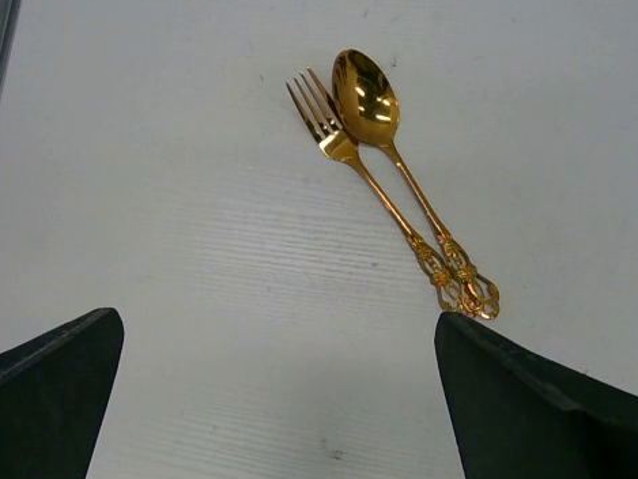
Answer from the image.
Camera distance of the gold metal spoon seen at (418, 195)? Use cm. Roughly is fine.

37 cm

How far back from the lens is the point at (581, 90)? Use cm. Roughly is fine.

38 cm

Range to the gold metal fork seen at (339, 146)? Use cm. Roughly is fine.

38 cm

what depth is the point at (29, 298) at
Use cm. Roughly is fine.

37 cm

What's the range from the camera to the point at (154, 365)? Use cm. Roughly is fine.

36 cm

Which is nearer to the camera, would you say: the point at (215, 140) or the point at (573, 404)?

The point at (573, 404)

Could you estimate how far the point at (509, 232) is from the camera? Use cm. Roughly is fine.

37 cm

